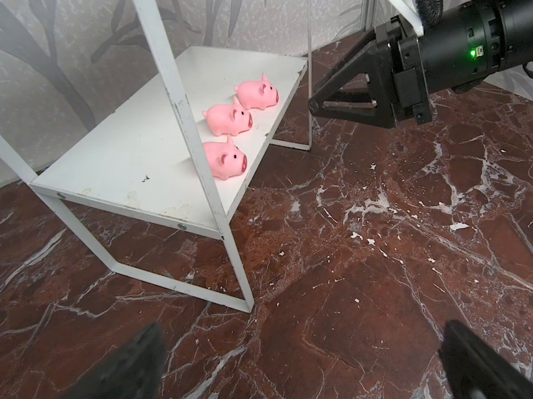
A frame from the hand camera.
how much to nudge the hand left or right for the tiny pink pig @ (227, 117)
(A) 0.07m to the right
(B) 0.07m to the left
(B)
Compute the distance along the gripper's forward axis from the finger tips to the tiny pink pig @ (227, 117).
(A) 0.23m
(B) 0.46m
(A)
